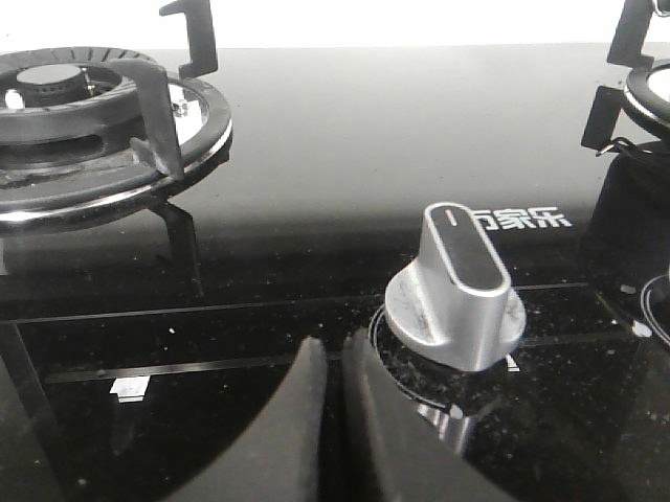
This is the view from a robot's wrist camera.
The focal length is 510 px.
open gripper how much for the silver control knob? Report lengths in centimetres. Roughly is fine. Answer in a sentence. For the silver control knob, the width is 4 centimeters.
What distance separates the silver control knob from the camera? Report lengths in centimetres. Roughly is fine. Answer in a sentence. The silver control knob is at a depth of 14 centimeters.
